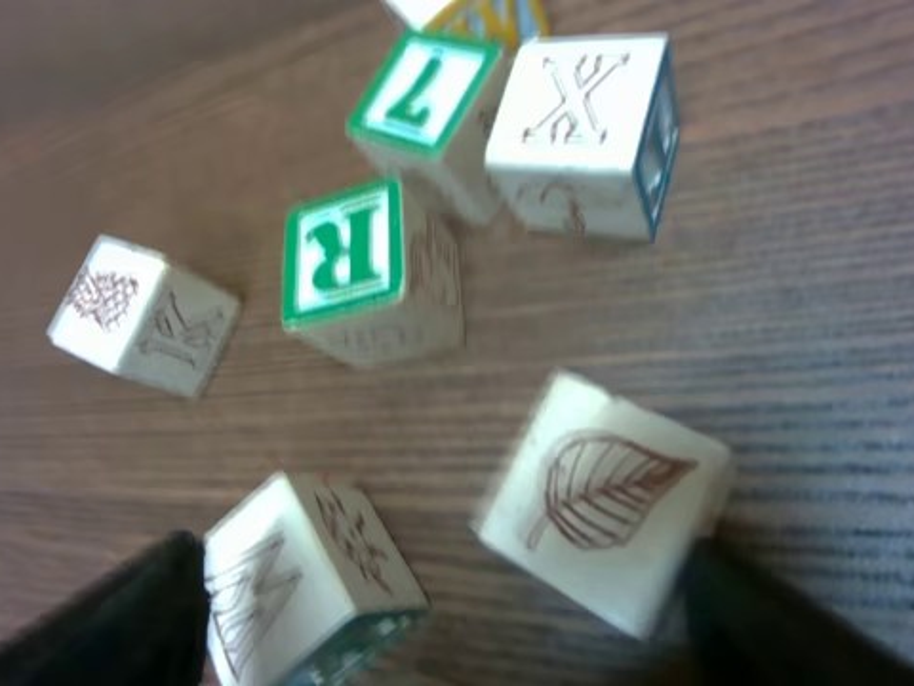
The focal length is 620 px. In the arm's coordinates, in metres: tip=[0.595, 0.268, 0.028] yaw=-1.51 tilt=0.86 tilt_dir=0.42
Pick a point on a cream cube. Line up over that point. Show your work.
Cream cube: at (604, 502)
Going straight down, the gripper lands at: (519, 568)
Error right in the picture ≈ 0.023 m
Error up in the picture ≈ 0.010 m
Picture right, in the arm's axes = (cos(yaw), sin(yaw)) = (cos(-1.51), sin(-1.51)) = (0.061, -0.998)
Picture up, in the arm's axes = (-sin(yaw), cos(yaw)) = (0.998, 0.061)
Move = error right × picture right + error up × picture up = 0.023 × (0.061, -0.998) + 0.010 × (0.998, 0.061) = (0.011, -0.022) m
Target = tip + move = (0.595, 0.268) + (0.011, -0.022) = (0.606, 0.246) m
Length of the move = √(0.011² + (-0.022)²) = 0.025 m
Already lined up (within 0.02 m)? 0.025 ≥ 0.02, so no
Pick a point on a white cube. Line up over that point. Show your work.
White cube: at (143, 321)
Going straight down, the gripper lands at: (519, 568)
Error right in the picture ≈ -0.087 m
Error up in the picture ≈ 0.055 m
Picture right, in the arm's axes = (cos(yaw), sin(yaw)) = (cos(-1.51), sin(-1.51)) = (0.061, -0.998)
Picture up, in the arm's axes = (-sin(yaw), cos(yaw)) = (0.998, 0.061)
Move = error right × picture right + error up × picture up = -0.087 × (0.061, -0.998) + 0.055 × (0.998, 0.061) = (0.050, 0.090) m
Target = tip + move = (0.595, 0.268) + (0.050, 0.090) = (0.645, 0.358) m
Length of the move = √(0.050² + 0.090²) = 0.103 m
Already lined up (within 0.02 m)? 0.103 ≥ 0.02, so no
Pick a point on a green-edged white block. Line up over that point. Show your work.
Green-edged white block: at (372, 305)
Going straight down, the gripper lands at: (519, 568)
Error right in the picture ≈ -0.021 m
Error up in the picture ≈ 0.048 m
Picture right, in the arm's axes = (cos(yaw), sin(yaw)) = (cos(-1.51), sin(-1.51)) = (0.061, -0.998)
Picture up, in the arm's axes = (-sin(yaw), cos(yaw)) = (0.998, 0.061)
Move = error right × picture right + error up × picture up = -0.021 × (0.061, -0.998) + 0.048 × (0.998, 0.061) = (0.047, 0.024) m
Target = tip + move = (0.595, 0.268) + (0.047, 0.024) = (0.642, 0.292) m
Length of the move = √(0.047² + 0.024²) = 0.053 m
Already lined up (within 0.02 m)? 0.053 ≥ 0.02, so no
